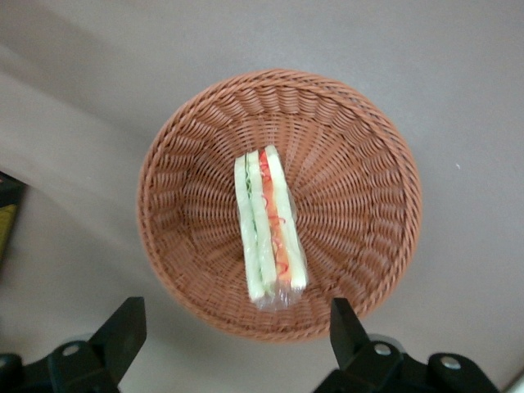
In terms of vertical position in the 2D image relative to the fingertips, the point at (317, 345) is further down.
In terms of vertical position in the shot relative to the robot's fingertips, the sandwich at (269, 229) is further up.
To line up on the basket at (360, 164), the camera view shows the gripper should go up.
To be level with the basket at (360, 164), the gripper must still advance 20.4 cm.
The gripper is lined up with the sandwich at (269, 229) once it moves 1.8 cm to the right and 0.6 cm up.
